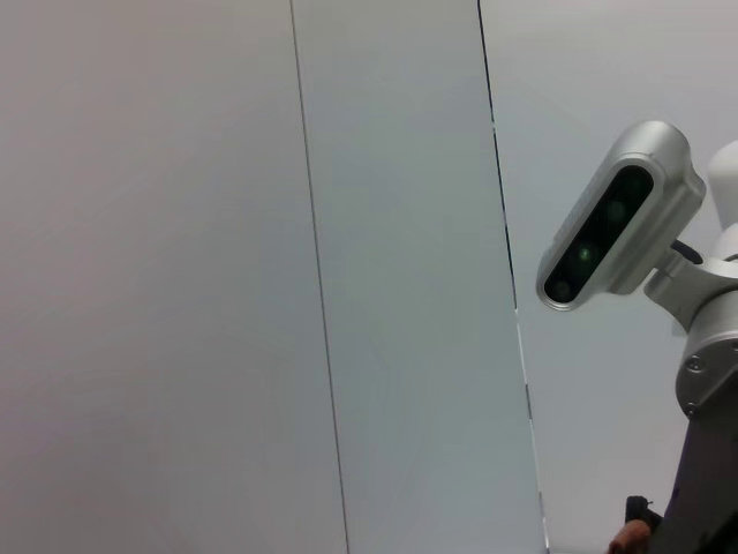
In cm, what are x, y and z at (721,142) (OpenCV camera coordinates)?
(39.5, -15.1, 78.0)

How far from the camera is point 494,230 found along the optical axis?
0.90m

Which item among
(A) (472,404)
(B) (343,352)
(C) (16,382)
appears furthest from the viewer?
(A) (472,404)

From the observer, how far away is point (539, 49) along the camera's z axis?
0.89 m

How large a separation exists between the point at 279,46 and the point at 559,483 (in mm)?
629

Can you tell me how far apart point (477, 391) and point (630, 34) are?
45.4 centimetres

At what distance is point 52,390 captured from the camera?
432mm

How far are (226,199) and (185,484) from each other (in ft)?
0.72

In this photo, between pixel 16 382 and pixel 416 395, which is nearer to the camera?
pixel 16 382

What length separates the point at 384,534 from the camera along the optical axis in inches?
26.11

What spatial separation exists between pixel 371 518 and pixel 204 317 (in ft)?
0.85

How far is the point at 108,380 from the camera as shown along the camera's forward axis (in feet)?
1.52

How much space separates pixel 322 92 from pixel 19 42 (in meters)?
0.29

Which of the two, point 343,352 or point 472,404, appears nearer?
point 343,352

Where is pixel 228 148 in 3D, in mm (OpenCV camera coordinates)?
(-108, -107, 574)

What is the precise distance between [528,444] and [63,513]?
0.62m

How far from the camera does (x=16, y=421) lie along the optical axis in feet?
1.36

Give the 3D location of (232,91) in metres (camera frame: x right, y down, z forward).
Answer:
(-0.107, -0.156, 0.586)

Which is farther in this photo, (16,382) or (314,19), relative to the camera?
(314,19)

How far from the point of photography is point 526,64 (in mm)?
897

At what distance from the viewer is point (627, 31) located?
828mm

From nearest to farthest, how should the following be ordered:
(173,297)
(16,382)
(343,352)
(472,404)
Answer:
(16,382)
(173,297)
(343,352)
(472,404)

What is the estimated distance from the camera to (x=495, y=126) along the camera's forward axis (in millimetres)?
925
